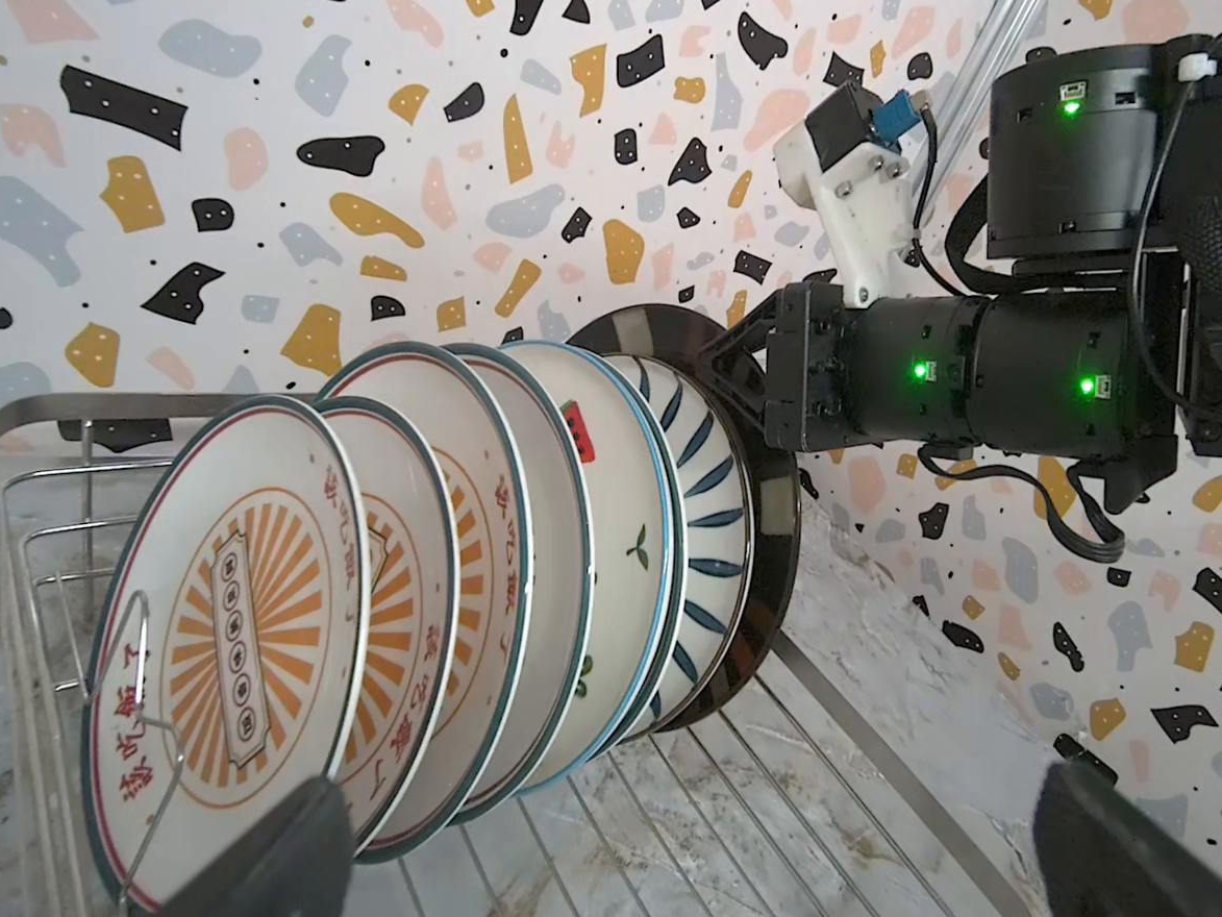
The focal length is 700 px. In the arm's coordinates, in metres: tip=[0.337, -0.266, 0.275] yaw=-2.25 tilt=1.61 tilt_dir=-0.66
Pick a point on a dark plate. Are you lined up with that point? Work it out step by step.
Dark plate: pixel (772, 559)
Spot straight below the gripper: below the image
Error right in the image ≈ 0.085 m
Error up in the image ≈ 0.227 m
Image right, in the arm's axes = (cos(yaw), sin(yaw)) = (cos(-2.25), sin(-2.25)) = (-0.628, -0.778)
Image up, in the arm's axes = (-sin(yaw), cos(yaw)) = (0.778, -0.628)
Move = error right × image right + error up × image up = 0.085 × (-0.628, -0.778) + 0.227 × (0.778, -0.628) = (0.123, -0.209) m
New position = tip + move = (0.337, -0.266) + (0.123, -0.209) = (0.460, -0.475) m
Distance to move = √(0.123² + (-0.209)²) = 0.243 m
Lined up (within 0.02 m)? 0.243 ≥ 0.02, so no
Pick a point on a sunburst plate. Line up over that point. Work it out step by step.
Sunburst plate: pixel (246, 624)
Spot straight below the gripper: below the image
Error right in the image ≈ -0.123 m
Error up in the image ≈ 0.160 m
Image right, in the arm's axes = (cos(yaw), sin(yaw)) = (cos(-2.25), sin(-2.25)) = (-0.628, -0.778)
Image up, in the arm's axes = (-sin(yaw), cos(yaw)) = (0.778, -0.628)
Move = error right × image right + error up × image up = -0.123 × (-0.628, -0.778) + 0.160 × (0.778, -0.628) = (0.202, -0.005) m
New position = tip + move = (0.337, -0.266) + (0.202, -0.005) = (0.539, -0.271) m
Distance to move = √(0.202² + (-0.005)²) = 0.202 m
Lined up before moving (within 0.02 m)? 0.202 ≥ 0.02, so no
